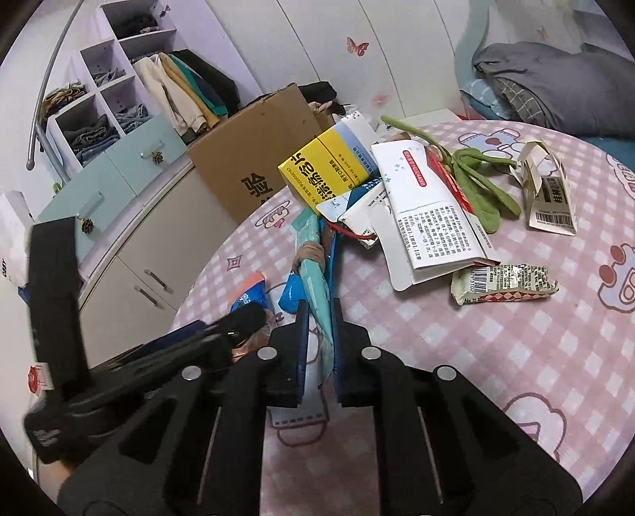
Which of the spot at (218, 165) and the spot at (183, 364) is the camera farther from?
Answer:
the spot at (218, 165)
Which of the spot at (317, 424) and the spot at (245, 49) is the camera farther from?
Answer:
the spot at (245, 49)
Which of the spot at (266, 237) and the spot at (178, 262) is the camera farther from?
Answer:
the spot at (178, 262)
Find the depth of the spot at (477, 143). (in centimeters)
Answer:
22.6 cm
